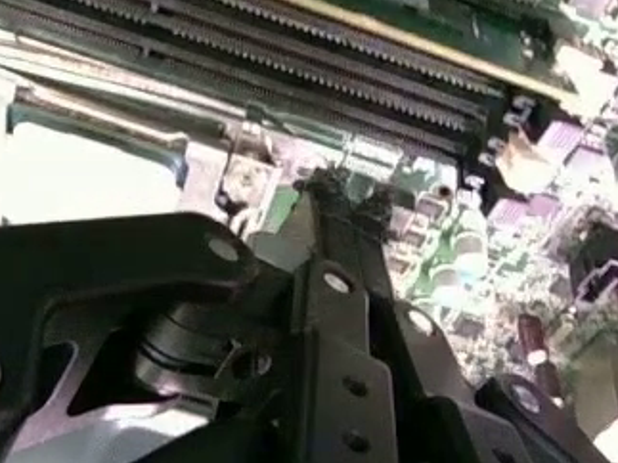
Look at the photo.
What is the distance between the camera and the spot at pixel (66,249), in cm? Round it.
About 9cm from the camera.
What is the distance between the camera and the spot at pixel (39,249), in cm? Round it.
About 9cm from the camera.
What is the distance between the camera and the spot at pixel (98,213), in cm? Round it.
About 19cm from the camera.
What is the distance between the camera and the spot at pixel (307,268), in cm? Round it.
About 13cm from the camera.
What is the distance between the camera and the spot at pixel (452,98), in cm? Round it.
About 16cm from the camera.
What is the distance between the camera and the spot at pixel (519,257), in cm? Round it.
About 19cm from the camera.
